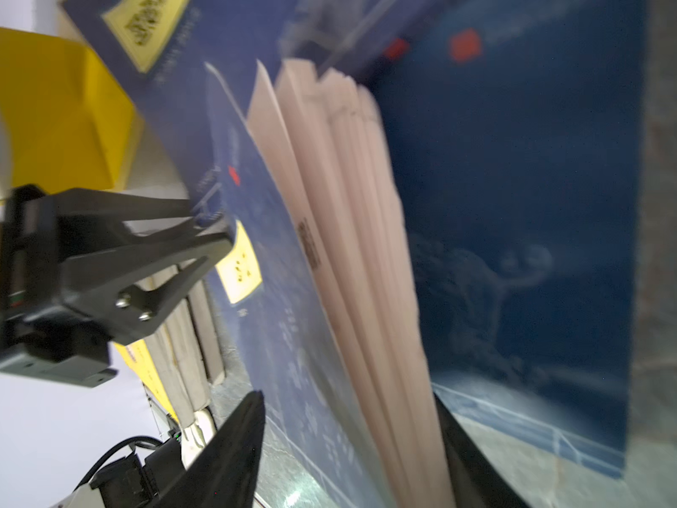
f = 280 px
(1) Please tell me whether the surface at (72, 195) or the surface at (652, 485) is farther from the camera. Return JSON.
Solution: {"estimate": "surface at (72, 195)"}
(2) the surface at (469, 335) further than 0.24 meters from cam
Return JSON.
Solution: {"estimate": false}
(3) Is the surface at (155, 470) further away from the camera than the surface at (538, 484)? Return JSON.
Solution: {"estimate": true}
